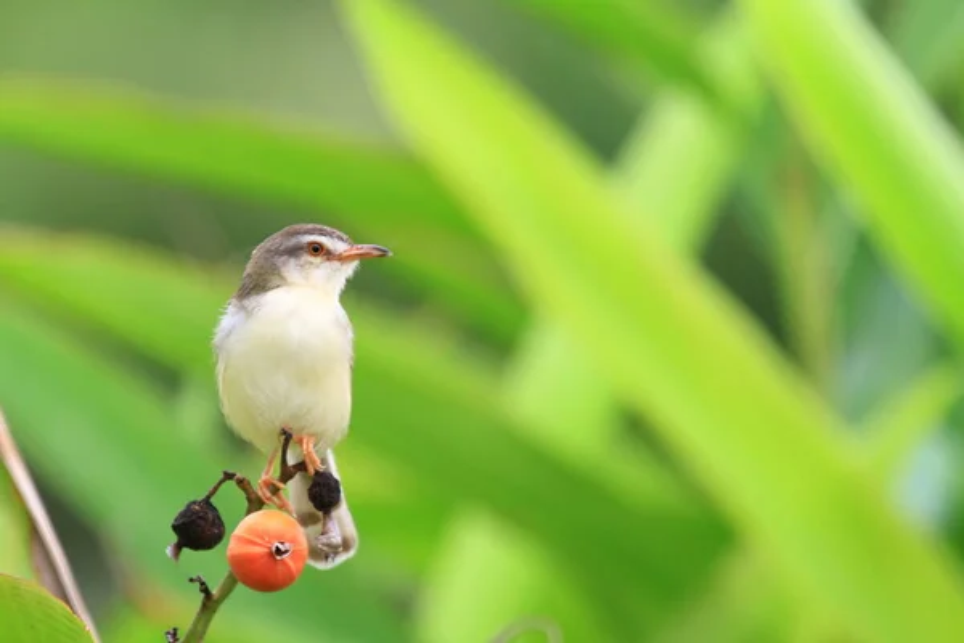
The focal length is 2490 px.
What's the minimum gripper opening that fits around the round orange fruit at pixel (267, 550)? No need to be exact. Tell me briefly.
Answer: Edge to edge, the round orange fruit at pixel (267, 550) spans 0.02 meters.
What's the minimum gripper opening that fits around the bird at pixel (294, 368)? No need to be exact. Tell me briefly.
Answer: Edge to edge, the bird at pixel (294, 368) spans 0.04 meters.
